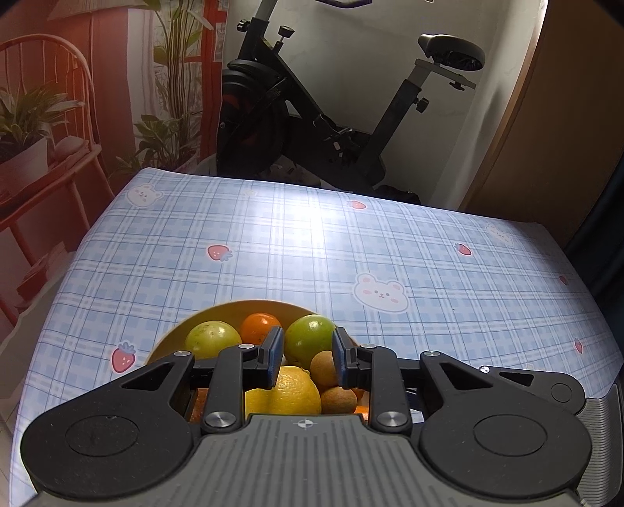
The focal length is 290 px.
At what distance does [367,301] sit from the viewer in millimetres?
305

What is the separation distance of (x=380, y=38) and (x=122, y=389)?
1.26 meters

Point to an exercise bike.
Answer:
(312, 117)

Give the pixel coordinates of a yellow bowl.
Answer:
[250,306]

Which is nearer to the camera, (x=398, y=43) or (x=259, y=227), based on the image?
(x=259, y=227)

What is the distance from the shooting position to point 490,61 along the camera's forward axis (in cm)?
68.5

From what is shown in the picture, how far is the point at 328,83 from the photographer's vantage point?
106.7 centimetres

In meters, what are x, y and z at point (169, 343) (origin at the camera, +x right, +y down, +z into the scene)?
(-0.110, 0.064, 0.210)

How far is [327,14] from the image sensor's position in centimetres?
85.1

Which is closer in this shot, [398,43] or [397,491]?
[397,491]

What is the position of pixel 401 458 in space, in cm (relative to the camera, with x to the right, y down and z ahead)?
(1.9, 3.9, 4.7)

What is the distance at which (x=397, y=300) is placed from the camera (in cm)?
31.2

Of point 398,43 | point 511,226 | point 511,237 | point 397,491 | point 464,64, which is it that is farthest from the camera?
point 398,43

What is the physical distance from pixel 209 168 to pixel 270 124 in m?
0.30

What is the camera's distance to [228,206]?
0.38 meters

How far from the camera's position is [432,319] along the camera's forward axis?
0.982 feet

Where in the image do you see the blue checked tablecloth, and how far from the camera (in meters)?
[351, 242], 0.365 meters

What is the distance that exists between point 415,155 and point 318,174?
452 mm

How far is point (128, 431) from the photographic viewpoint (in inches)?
1.91

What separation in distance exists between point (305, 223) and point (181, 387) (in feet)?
1.03
